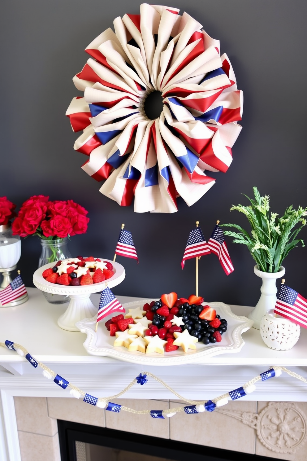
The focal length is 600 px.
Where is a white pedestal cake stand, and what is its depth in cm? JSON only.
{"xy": [77, 294], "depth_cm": 159.5}
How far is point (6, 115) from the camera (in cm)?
183.5
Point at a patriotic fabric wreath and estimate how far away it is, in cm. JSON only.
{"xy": [178, 123], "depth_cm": 157.6}
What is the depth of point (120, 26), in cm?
160.7
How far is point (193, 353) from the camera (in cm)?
145.5
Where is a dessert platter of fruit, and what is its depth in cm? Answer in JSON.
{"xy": [166, 330], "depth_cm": 150.8}
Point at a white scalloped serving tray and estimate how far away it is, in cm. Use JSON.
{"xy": [168, 358], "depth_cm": 144.1}
